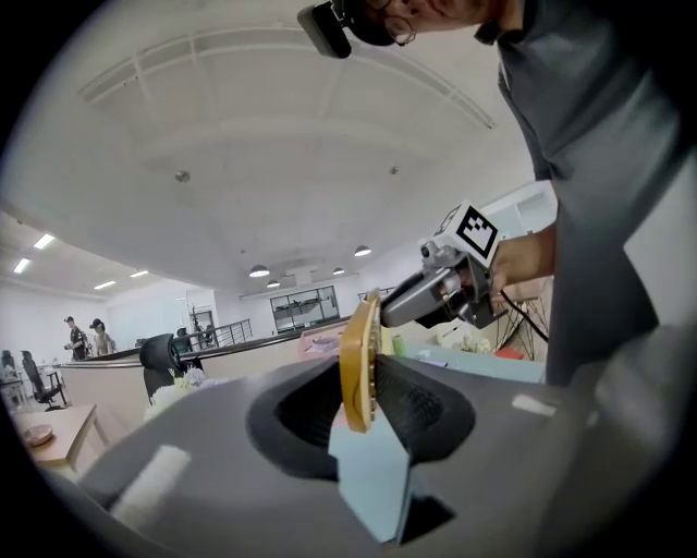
> Of the two, the surface at (x=333, y=243) and the surface at (x=227, y=179), which one is farther back?
The surface at (x=333, y=243).
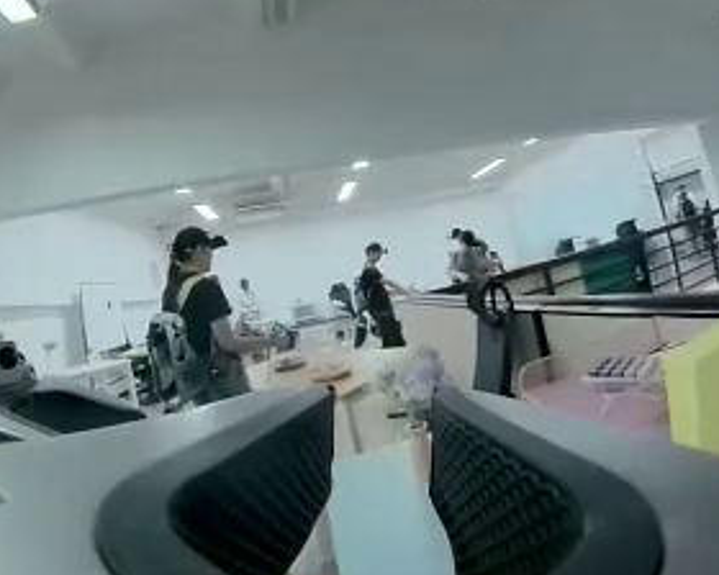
> Of the two, the surface at (x=127, y=142) and the surface at (x=39, y=240), which one is farther back?
The surface at (x=39, y=240).
